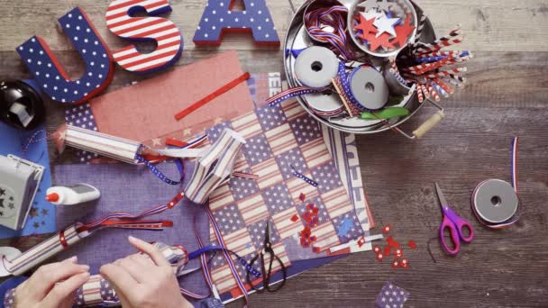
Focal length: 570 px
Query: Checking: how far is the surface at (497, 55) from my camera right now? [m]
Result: 1.133
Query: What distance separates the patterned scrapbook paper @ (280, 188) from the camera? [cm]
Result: 110.7
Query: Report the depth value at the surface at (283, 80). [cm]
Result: 111.5
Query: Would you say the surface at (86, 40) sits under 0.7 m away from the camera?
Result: No
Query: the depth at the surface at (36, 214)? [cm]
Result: 108.8
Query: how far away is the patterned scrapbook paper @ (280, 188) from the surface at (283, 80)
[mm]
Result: 210
